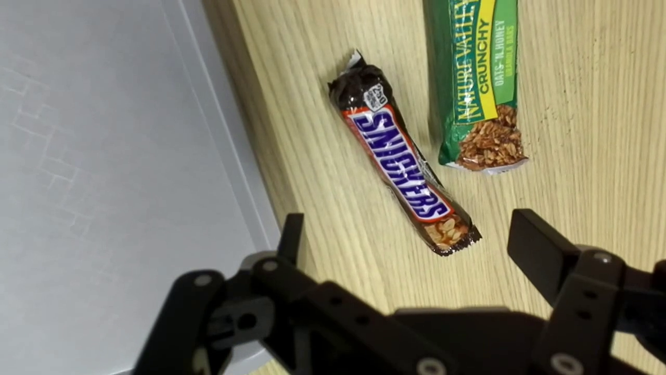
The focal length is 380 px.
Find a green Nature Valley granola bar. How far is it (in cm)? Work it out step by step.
Pixel: (475, 24)
Opposite edges: (437, 88), (515, 83)
Size in pixels = sqrt((515 - 437)**2 + (88 - 83)**2) = 78 px
Physical size ~ 4.0 cm
Depth = focal length * physical size / size in pixels = 380 * 4.0 / 78 = 19.5 cm
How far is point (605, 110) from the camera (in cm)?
23.9
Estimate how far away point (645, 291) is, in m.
0.111
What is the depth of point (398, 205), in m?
0.242
